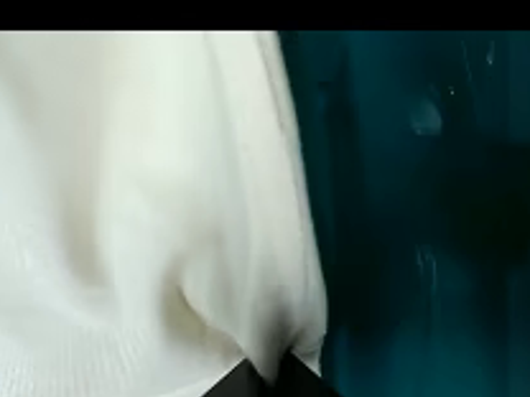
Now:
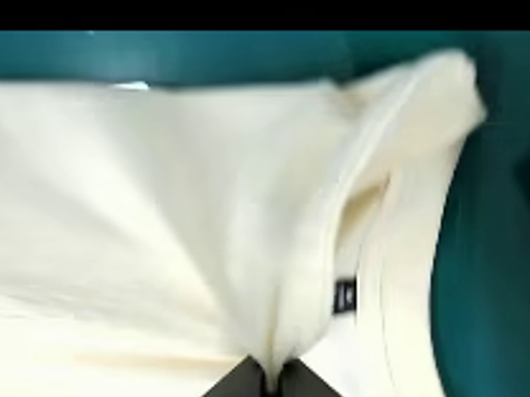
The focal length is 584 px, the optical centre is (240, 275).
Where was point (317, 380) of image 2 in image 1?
on the gripper
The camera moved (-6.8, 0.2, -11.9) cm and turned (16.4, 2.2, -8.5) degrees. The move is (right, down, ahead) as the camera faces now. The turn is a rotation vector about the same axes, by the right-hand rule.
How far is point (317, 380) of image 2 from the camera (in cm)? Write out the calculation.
In image 1: it moves with the camera, so can't triangulate
Depth ~ 14.4 cm
